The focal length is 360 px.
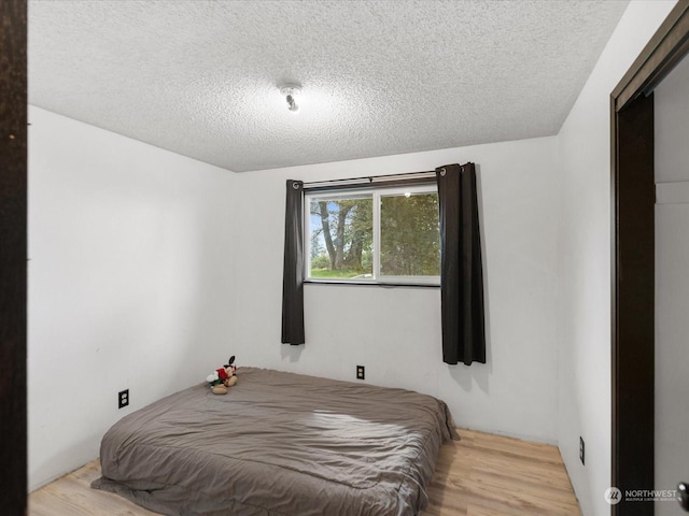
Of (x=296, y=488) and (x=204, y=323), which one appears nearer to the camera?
(x=296, y=488)

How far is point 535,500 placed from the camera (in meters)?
2.06

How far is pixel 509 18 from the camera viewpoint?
1.40 m

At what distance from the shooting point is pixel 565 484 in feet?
7.22

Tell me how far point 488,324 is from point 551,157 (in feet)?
4.46

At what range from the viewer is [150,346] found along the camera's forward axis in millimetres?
2936

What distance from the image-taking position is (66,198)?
236cm

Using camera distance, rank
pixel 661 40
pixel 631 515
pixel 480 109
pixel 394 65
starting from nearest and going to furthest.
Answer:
pixel 661 40
pixel 631 515
pixel 394 65
pixel 480 109

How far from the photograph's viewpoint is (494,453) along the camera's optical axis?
2559mm

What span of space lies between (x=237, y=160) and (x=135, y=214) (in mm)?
1042

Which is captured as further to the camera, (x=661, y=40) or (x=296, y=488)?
(x=296, y=488)

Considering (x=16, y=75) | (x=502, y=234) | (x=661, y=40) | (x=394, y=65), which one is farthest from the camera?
(x=502, y=234)

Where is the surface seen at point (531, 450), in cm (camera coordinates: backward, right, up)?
(-259, 135, -140)

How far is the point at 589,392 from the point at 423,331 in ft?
4.50

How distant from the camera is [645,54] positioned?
1.13m

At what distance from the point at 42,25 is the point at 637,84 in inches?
88.1

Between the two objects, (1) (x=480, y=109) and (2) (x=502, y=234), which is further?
(2) (x=502, y=234)

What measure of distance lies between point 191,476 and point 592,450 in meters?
2.07

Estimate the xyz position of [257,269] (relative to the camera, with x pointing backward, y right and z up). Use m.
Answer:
(-3.74, -0.90, -0.12)

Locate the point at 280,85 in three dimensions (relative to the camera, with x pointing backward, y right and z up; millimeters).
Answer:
(-1910, -341, 920)

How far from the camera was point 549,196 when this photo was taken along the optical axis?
2707 millimetres

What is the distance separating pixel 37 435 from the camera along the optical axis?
2219 mm

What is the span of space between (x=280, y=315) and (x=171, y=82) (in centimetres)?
231
